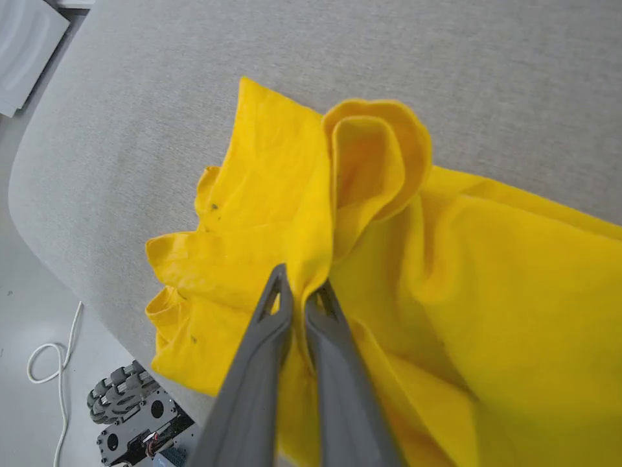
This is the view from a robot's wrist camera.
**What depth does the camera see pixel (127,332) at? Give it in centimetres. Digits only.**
21.5

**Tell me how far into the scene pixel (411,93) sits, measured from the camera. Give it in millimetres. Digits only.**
177

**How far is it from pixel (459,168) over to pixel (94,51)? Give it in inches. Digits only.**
15.4

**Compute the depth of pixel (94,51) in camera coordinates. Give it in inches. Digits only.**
13.0

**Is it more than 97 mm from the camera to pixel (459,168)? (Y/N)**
Y

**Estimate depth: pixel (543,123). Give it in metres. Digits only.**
0.150

